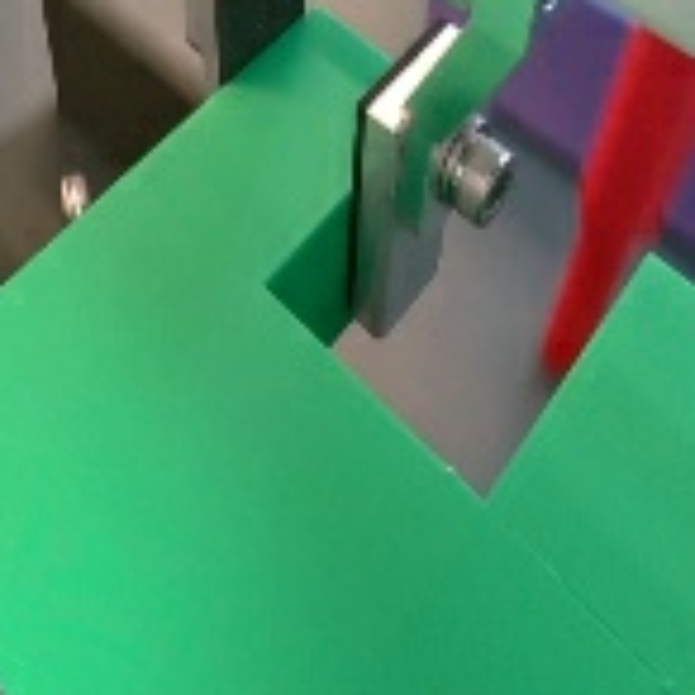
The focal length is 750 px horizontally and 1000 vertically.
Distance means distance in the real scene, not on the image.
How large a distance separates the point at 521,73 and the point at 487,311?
8.1cm

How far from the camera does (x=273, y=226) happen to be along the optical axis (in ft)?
0.429

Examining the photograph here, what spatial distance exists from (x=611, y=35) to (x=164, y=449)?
21.6 centimetres

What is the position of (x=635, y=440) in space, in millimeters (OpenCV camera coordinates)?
(43, 11, 116)

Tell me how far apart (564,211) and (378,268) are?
0.169 meters

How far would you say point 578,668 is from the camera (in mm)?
100

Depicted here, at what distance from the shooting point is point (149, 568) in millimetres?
102

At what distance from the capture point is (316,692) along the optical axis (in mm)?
96

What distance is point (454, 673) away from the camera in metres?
0.098

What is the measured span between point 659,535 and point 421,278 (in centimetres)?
5.9

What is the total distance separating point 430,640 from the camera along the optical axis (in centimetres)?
10.0

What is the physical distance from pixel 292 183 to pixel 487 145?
0.034 metres

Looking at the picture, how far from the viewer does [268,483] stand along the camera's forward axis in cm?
10.9

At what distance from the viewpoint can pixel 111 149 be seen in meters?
0.267

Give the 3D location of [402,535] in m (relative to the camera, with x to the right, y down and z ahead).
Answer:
(0.008, 0.020, 0.106)

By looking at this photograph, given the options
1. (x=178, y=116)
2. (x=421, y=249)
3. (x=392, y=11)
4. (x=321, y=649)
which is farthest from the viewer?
(x=392, y=11)

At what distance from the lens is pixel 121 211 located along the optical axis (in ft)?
0.435

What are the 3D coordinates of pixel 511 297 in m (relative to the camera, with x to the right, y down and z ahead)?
(0.056, -0.013, 0.263)

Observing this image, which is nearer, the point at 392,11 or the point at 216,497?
the point at 216,497

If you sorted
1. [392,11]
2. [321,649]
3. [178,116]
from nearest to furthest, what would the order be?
1. [321,649]
2. [178,116]
3. [392,11]

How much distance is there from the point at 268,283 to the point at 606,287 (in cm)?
13.5

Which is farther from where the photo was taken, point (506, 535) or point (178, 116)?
point (178, 116)
